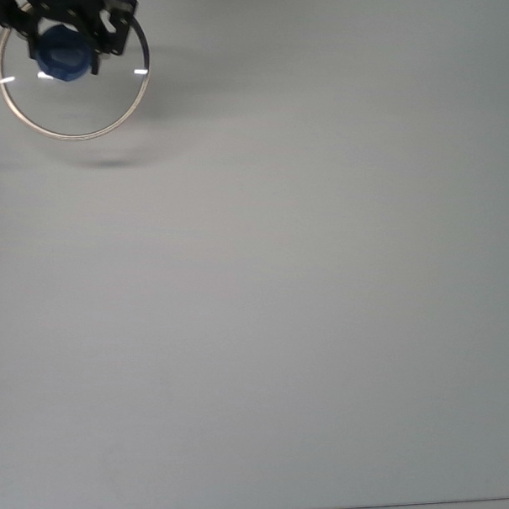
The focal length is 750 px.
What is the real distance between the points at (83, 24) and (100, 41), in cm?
3.6
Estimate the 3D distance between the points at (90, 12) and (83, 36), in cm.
3.1
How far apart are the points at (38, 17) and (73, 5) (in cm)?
4.2
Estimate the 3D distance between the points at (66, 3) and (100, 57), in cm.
10.8
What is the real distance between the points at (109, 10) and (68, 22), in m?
0.04
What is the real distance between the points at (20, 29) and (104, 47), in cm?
8.5
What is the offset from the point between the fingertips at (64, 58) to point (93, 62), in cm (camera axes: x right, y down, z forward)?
3.4, 0.8, -2.1
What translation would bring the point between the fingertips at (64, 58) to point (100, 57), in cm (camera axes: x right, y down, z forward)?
4.2, 0.4, -2.4
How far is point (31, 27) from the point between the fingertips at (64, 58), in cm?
6.1
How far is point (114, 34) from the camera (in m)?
0.73
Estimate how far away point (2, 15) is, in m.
0.73
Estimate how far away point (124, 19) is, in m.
0.70
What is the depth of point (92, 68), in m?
0.78
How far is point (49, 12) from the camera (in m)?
0.72
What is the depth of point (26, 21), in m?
0.73
